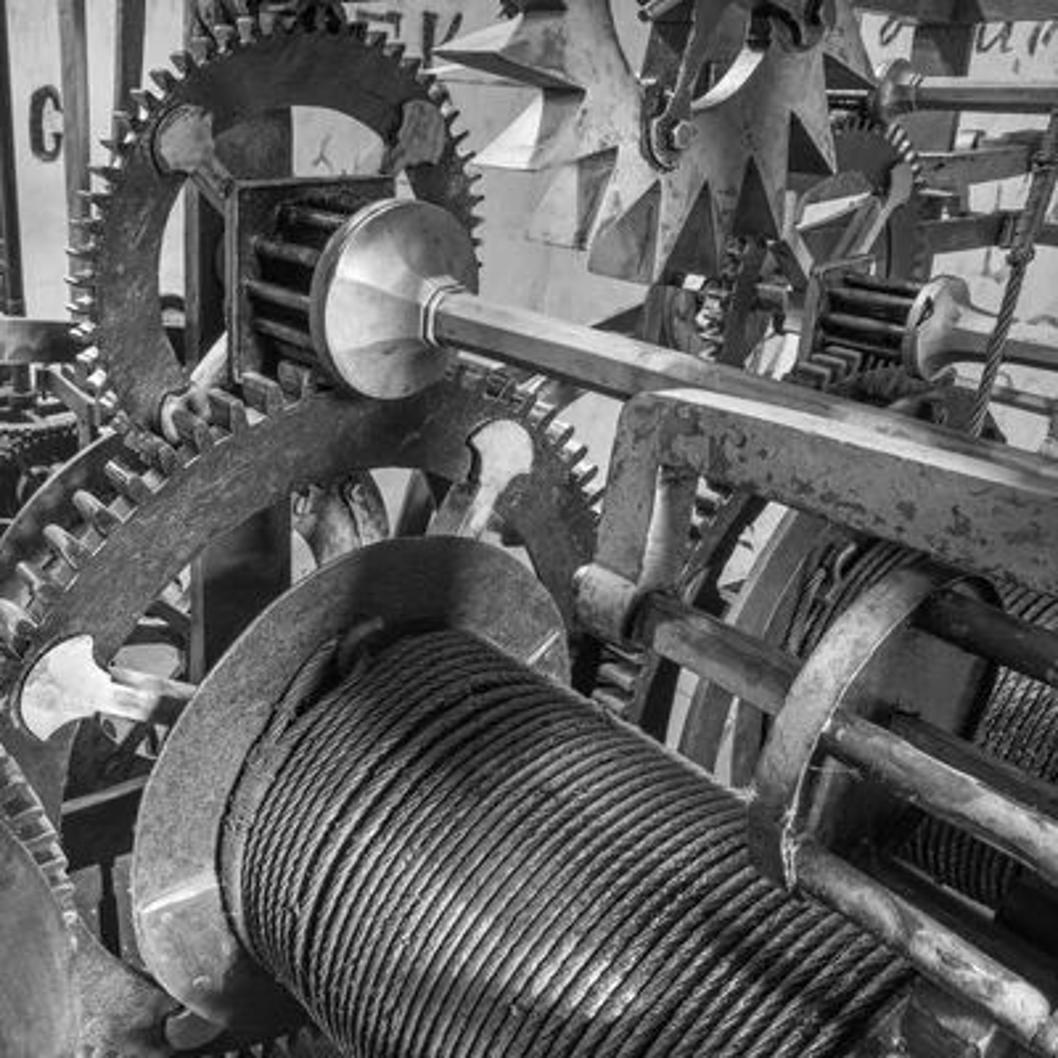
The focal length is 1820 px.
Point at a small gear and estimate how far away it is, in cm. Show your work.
Location: (228, 104)
Opposite edges: (75, 316), (398, 46)
Apparent size = √((398 - 75)² + (316 - 46)²) = 421 px
Real size ≈ 32.4 cm
Distance from the camera = focal length · real size / apparent size = 1820 · 32.4 / 421 = 140.1 cm
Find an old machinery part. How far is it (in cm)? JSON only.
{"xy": [228, 482], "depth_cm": 121.8}
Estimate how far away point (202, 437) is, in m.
1.20
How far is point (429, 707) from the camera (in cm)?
122.3
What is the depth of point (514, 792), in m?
1.18
